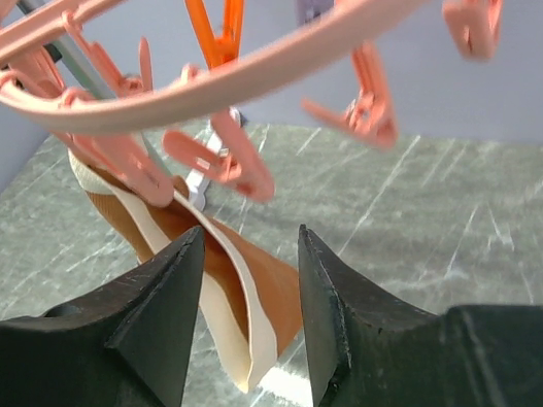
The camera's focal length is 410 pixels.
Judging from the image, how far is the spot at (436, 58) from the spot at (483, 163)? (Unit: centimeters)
Straight line: 14.9cm.

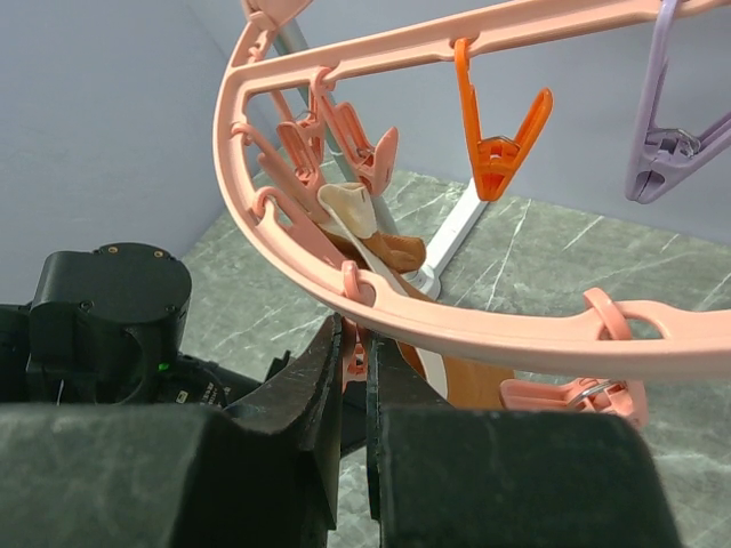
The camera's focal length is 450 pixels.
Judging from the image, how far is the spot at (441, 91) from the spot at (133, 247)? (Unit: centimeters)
Straight line: 43.2cm.

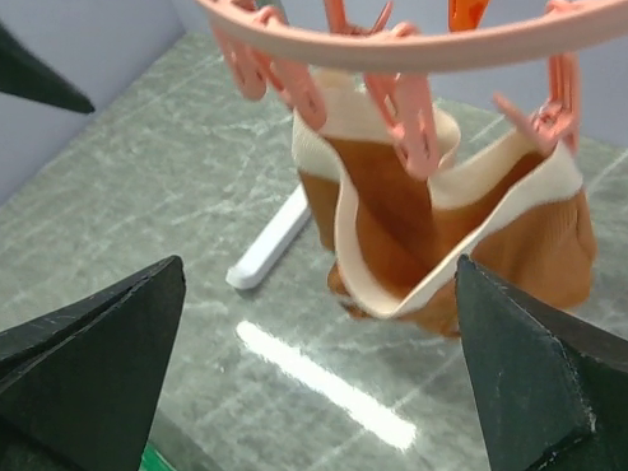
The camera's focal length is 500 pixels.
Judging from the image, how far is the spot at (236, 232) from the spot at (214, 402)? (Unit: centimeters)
Straight line: 21.1cm.

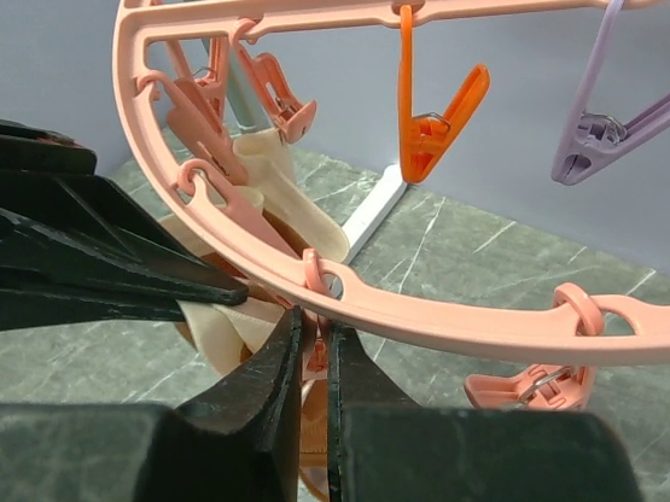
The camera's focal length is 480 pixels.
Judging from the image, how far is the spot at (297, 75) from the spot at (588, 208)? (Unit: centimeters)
Straight line: 38.6cm.

